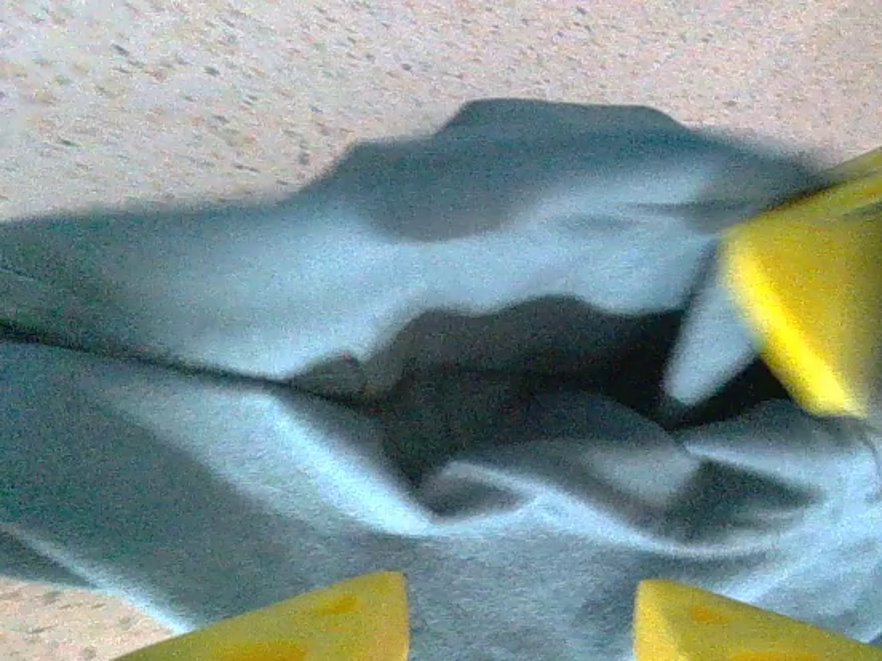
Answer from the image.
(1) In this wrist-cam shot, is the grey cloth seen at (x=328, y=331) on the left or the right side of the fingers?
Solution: left
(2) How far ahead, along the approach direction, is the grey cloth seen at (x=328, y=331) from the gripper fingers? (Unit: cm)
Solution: 7.6
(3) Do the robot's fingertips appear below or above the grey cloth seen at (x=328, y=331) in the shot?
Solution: below
